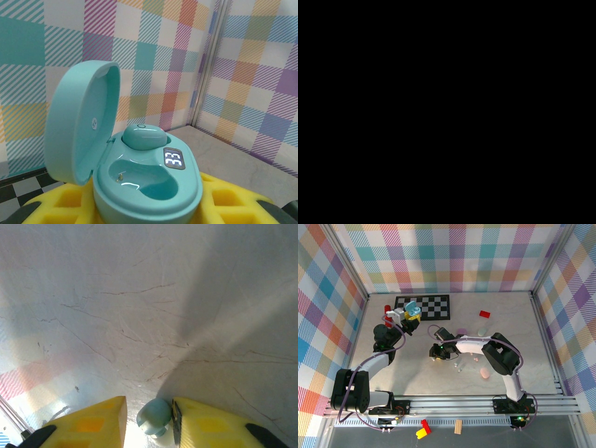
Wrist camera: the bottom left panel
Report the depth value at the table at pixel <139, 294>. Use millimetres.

About 84 mm

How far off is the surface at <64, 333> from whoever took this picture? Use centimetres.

About 13.7 cm

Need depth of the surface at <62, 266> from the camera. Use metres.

About 0.112 m

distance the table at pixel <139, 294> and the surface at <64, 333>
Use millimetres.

About 81 mm

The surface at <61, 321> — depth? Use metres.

About 0.135 m

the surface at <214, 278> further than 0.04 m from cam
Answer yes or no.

Yes

